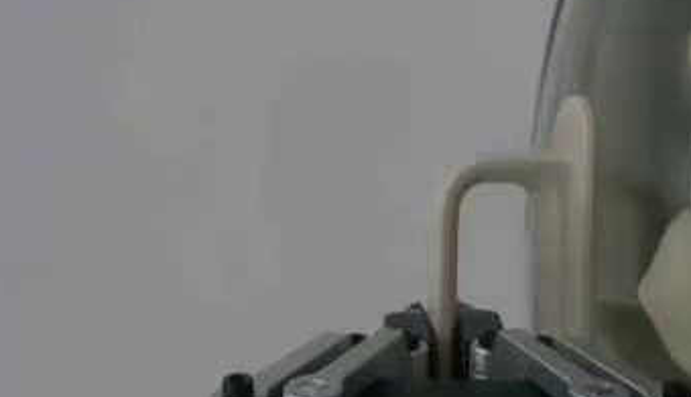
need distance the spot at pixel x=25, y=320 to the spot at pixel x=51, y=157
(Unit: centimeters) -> The distance is about 11.9 cm.
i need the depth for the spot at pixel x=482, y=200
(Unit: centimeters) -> Looks like 49.6 cm.
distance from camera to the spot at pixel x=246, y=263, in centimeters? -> 50.4 cm or so.
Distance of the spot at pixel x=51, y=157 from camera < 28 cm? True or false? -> False.
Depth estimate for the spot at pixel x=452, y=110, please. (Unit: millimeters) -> Roughly 496 mm from the viewpoint.
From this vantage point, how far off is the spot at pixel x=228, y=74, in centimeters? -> Somewhere near 50.6 cm.
